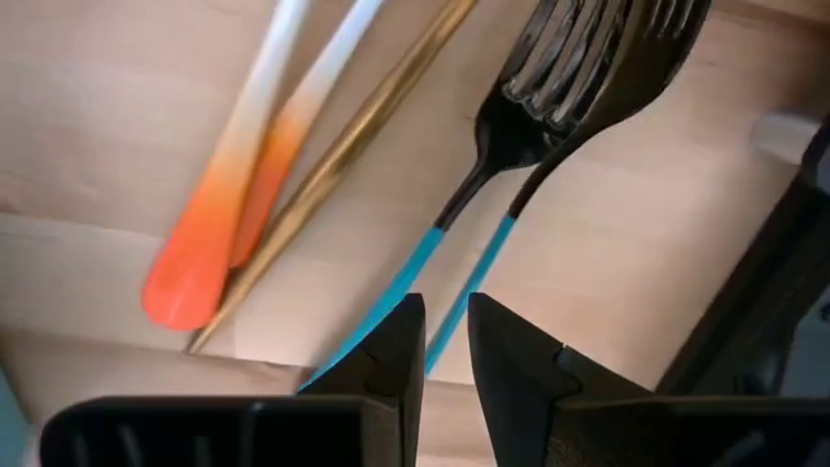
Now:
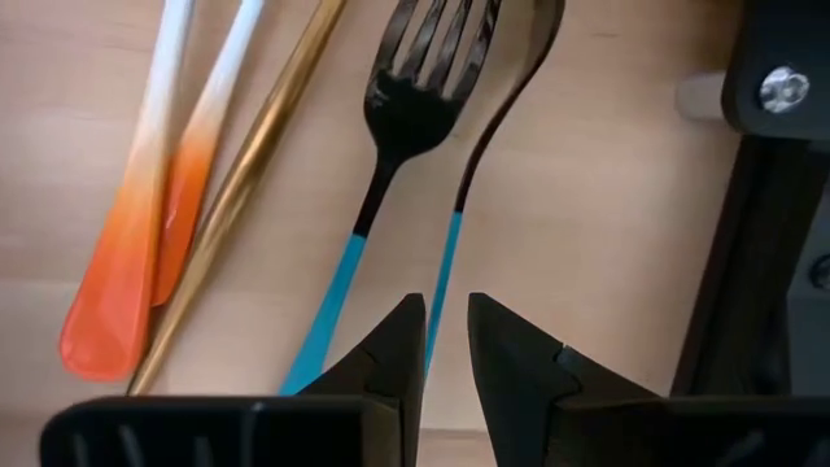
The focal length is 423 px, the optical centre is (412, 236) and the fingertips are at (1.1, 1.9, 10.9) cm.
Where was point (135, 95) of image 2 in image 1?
[236, 67]
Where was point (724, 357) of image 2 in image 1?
[723, 357]
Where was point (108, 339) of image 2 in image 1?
[183, 296]
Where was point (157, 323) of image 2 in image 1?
[232, 282]
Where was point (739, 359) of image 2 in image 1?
[737, 362]
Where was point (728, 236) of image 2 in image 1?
[755, 260]
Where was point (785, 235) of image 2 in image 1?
[812, 275]
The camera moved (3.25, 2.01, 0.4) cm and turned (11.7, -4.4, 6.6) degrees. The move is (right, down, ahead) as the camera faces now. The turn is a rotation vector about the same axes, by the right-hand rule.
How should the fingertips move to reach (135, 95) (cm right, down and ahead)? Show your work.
In image 1: (236, 67)
Lens distortion: small
Corrected for the turn = (236, 67) rotated by (-11.7, 4.4, -6.6) degrees = (269, 181)
Shift in x = 269 − 135 = 134 px
Pixels from centre = 269 − 412 = -143 px
Depth = (focal length × move right − pixels from centre × move ahead) / shift = (423 × 3.25 − (-143) × 0.4) / 134 = (1374.75 − (-57.2)) / 134 = 1431.95 / 134 = 10.7 cm
Right of the camera = (x − centre x) × depth / focal length = (135 − 412) × 10.7 / 423 = -7.0 cm
Down from the camera = (y − centre y) × depth / focal length = (95 − 236) × 10.7 / 423 = -3.6 cm
From the fingertips = (right, down, depth) − fingertips = (-7.0, -3.6, 10.7) − (1.1, 1.9, 10.9) = (-8.1, -5.5, -0.2) cm
Would closing now pinch that exact spot? no
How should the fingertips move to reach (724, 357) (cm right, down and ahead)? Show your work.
In image 1: (723, 357)
Lens distortion: small
Corrected for the turn = (723, 357) rotated by (-11.7, 4.4, -6.6) degrees = (824, 424)
Shift in x = 824 − 724 = 100 px
Pixels from centre = 824 − 412 = 412 px
Depth = (focal length × move right − pixels from centre × move ahead) / shift = (423 × 3.25 − 412 × 0.4) / 100 = (1374.75 − 164.8) / 100 = 1209.95 / 100 = 12.1 cm
Right of the camera ≈ 9.1 cm
Down from the camera ≈ 3.5 cm
From the fingertips = (right, down, depth) − fingertips = (9.1, 3.5, 12.1) − (1.1, 1.9, 10.9) = (8.0, 1.6, 1.2) cm
Would closing now pinch that exact spot? no
